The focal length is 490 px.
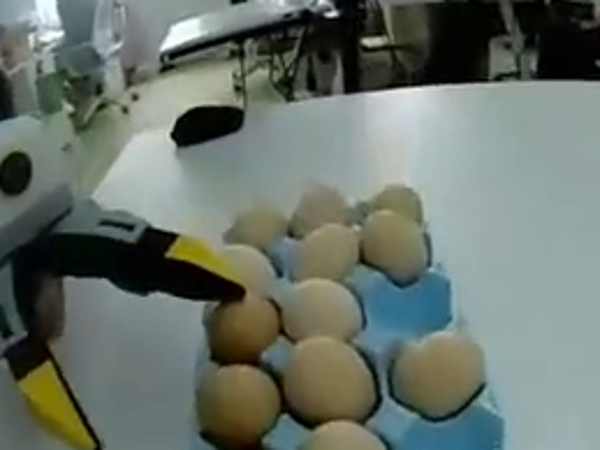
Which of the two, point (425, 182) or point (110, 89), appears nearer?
point (425, 182)

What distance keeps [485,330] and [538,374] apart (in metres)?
0.045

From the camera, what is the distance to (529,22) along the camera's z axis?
201.6cm

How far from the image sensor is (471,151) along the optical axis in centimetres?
47.3

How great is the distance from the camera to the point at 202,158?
565 millimetres

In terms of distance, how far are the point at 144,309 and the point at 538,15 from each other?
2291 millimetres

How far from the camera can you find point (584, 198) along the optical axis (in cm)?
37.3

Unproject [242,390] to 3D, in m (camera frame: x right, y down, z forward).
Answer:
(-0.029, 0.072, 0.211)

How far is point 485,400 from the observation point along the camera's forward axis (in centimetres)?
19.7

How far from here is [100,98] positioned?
12.454 ft

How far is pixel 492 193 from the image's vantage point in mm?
400

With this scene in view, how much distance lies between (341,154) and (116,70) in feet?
13.487

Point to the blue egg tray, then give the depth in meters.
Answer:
(427, 314), 0.262 meters

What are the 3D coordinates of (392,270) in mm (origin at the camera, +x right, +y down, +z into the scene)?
(54, 26, 281)

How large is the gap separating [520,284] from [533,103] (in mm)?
376

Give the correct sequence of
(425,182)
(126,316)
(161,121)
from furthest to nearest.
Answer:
(161,121) → (425,182) → (126,316)

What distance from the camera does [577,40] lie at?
6.096 ft

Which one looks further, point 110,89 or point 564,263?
point 110,89
